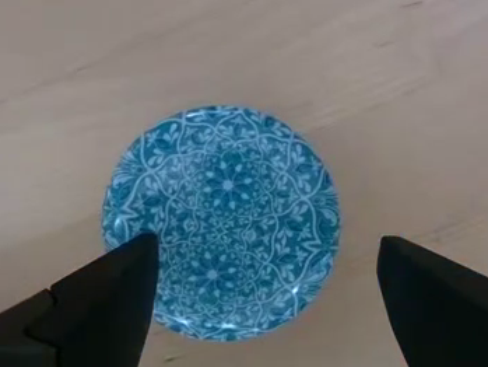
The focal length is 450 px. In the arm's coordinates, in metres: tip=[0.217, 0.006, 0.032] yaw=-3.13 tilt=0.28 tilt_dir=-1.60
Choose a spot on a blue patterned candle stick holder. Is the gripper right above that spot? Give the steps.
Blue patterned candle stick holder: pixel (221, 222)
Going straight down, the gripper lands at: (263, 247)
Error right in the image ≈ -0.011 m
Error up in the image ≈ 0.006 m
Image right, in the arm's axes = (cos(yaw), sin(yaw)) = (cos(-3.13), sin(-3.13)) = (-1.000, -0.012)
Image up, in the arm's axes = (-sin(yaw), cos(yaw)) = (0.012, -1.000)
Move = error right × image right + error up × image up = -0.011 × (-1.000, -0.012) + 0.006 × (0.012, -1.000) = (0.011, -0.006) m
New position = tip + move = (0.217, 0.006) + (0.011, -0.006) = (0.228, 0.000) m
Distance to move = √(0.011² + (-0.006)²) = 0.013 m
Lined up (within 0.02 m)? 0.013 < 0.02, so yes
